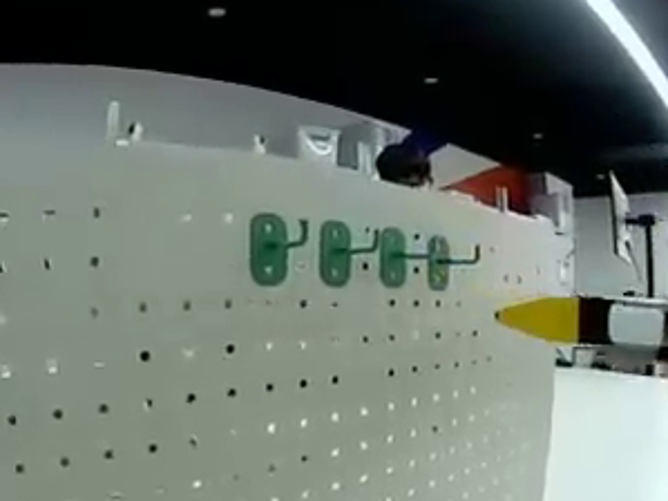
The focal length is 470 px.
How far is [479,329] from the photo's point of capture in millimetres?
409

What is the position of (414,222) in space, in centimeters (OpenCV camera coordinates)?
(6.2, -2.3, 36.8)

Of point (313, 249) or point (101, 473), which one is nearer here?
point (101, 473)

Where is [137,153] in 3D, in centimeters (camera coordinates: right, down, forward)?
(-10.7, -5.9, 24.5)

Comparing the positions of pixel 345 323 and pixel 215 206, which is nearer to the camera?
pixel 215 206

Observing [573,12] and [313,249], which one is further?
[573,12]

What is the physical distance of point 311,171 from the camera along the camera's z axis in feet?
1.03

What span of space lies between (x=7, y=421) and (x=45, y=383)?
2.9cm

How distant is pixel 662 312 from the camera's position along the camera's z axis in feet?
0.72

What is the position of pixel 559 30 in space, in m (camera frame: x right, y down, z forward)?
(1.461, -1.597, 2.716)

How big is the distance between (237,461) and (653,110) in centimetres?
462.2

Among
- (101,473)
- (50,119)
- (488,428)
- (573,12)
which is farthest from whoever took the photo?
(573,12)

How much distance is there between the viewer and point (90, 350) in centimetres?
21.9

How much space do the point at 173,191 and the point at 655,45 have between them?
12.099ft

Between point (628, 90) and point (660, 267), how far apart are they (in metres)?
2.21

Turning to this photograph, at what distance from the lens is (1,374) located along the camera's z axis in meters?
0.19

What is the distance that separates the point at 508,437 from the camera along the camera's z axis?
43.5cm

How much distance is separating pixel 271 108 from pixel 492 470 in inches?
126.09

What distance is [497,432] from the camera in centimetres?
42.1

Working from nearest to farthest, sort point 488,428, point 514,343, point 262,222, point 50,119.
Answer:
point 262,222, point 488,428, point 514,343, point 50,119

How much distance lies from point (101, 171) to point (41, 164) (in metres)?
0.03

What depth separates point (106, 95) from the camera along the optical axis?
8.459 feet

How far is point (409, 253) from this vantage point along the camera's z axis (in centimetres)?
36.2
